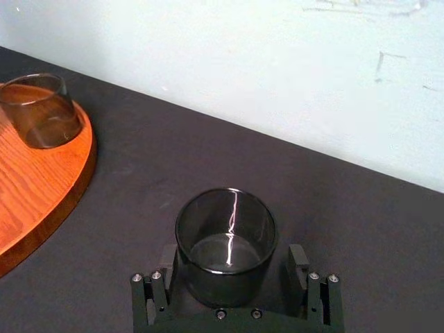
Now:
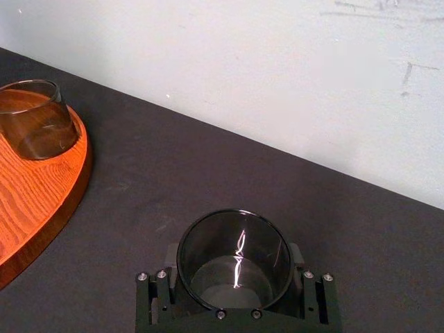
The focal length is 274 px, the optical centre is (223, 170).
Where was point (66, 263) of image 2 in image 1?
[80, 237]
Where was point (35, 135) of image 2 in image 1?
[43, 126]
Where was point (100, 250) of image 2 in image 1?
[110, 225]
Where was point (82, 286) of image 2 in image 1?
[96, 255]
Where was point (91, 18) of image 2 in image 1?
[90, 16]
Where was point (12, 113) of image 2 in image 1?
[21, 104]
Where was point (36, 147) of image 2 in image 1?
[44, 137]
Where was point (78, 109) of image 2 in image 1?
[79, 102]
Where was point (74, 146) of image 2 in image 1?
[79, 136]
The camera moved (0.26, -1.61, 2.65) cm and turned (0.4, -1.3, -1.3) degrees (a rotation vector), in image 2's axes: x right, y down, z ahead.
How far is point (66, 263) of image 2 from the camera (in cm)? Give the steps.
In image 1: (80, 237)
Lens distortion: small
Without the rotation = (80, 237) rotated by (-0.4, 1.3, 1.3) degrees = (86, 235)
Parallax in y = 235 - 263 = -28 px
Pixels from centre = 235 - 170 = 65 px
Depth = (focal length * move down - pixels from centre * move ahead) / parallax = (274 * (-1.61) - 65 * 2.65) / (-28) = (-441.14 - 172.25) / (-28) = -613.39 / (-28) = 21.9 cm
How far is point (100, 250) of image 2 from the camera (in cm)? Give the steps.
In image 1: (110, 225)
Lens distortion: small
Without the rotation = (110, 225) rotated by (-0.4, 1.3, 1.3) degrees = (116, 224)
Parallax in y = 224 - 250 = -26 px
Pixels from centre = 224 - 170 = 54 px
Depth = (focal length * move down - pixels from centre * move ahead) / parallax = (274 * (-1.61) - 54 * 2.65) / (-26) = (-441.14 - 143.1) / (-26) = -584.24 / (-26) = 22.5 cm
